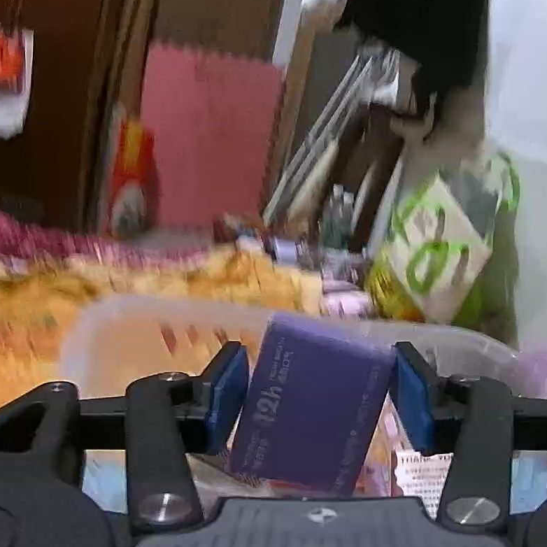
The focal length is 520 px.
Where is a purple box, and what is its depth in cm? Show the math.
Pixel: (318, 380)
Endpoints: (248, 389), (375, 425)
Span in the image = √((375 − 248)² + (425 − 389)²) = 132 px
True span ≈ 3.5 cm
Distance = focal length × true span / span in the image = 520 × 3.5 / 132 = 13.8 cm
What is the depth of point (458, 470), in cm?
7.0
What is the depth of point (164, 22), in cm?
244.5
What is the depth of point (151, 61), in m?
2.426
